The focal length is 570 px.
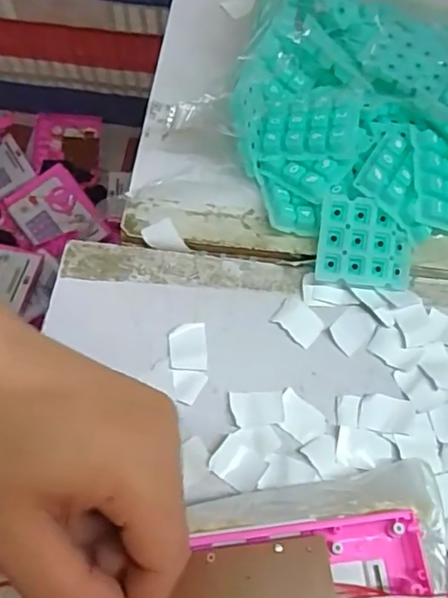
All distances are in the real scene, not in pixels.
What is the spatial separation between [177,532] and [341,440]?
0.133 m

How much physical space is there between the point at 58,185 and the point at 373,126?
83.2cm

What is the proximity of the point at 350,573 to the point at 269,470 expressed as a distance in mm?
65

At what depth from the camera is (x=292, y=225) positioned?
1.127 feet

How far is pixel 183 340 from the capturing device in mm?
328

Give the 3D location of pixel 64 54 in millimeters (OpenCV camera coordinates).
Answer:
(-304, -471, 1132)

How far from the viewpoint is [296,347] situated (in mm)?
326

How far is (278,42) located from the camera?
36.5cm

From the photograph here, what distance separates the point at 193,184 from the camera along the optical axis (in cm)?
37.1

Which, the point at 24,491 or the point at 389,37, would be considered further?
the point at 389,37

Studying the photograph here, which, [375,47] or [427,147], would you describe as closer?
[427,147]

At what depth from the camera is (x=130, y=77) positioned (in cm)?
117.0

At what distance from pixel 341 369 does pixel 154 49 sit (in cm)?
94.8

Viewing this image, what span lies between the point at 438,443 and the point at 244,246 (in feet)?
0.521

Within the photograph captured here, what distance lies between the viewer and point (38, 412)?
0.182 m

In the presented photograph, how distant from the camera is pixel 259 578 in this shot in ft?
0.776

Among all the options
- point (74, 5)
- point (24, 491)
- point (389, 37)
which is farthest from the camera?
point (74, 5)

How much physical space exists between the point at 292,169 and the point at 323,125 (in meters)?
0.032

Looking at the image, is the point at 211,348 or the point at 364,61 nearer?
the point at 211,348

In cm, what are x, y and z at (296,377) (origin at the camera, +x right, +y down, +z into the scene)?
(4.1, 4.4, 31.6)

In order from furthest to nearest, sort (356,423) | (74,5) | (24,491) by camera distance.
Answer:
(74,5)
(356,423)
(24,491)

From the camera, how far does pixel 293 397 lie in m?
0.310

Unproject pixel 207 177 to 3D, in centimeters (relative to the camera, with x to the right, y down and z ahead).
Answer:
(-1.0, -7.8, 37.2)
